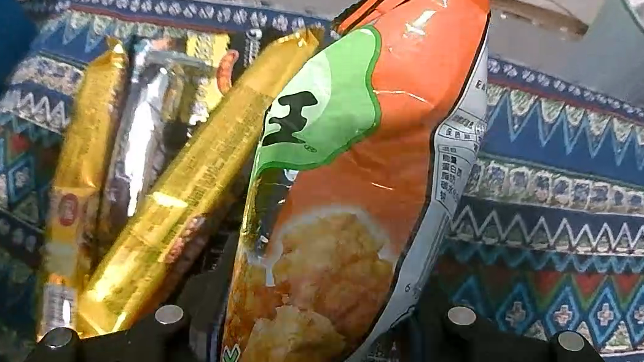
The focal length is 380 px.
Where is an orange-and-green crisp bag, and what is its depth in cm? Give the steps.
Location: (367, 150)
Opposite edges: (249, 191), (433, 262)
Apparent size = sqrt((433 - 249)^2 + (262 - 191)^2) = 197 px
Physical size ≈ 4.3 cm
Depth = focal length * physical size / apparent size = 380 * 4.3 / 197 = 8.3 cm
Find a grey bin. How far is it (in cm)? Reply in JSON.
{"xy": [619, 61], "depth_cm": 49.9}
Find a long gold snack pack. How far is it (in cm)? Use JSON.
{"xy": [176, 211], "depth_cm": 16.9}
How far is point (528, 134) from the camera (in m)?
0.233
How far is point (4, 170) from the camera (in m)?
0.221
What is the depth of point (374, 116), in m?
0.080
